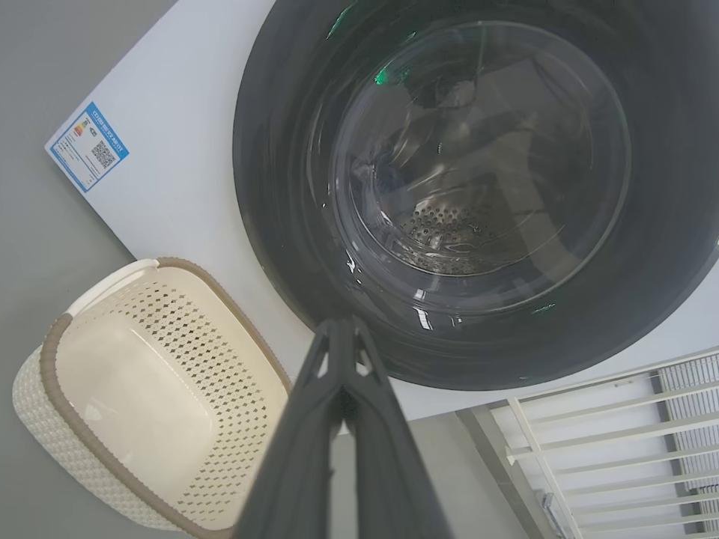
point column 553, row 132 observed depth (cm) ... 38.8
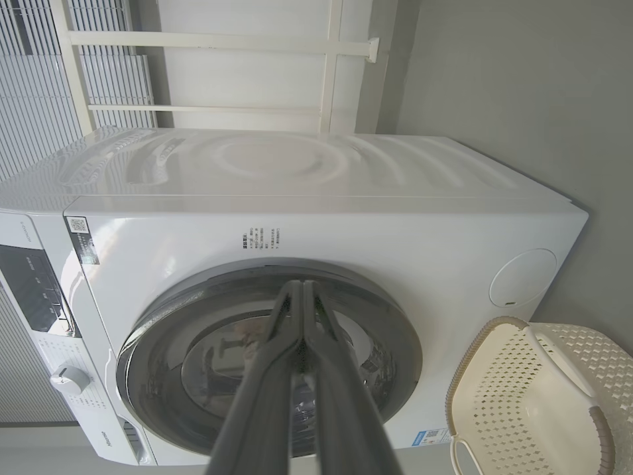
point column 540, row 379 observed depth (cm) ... 58.2
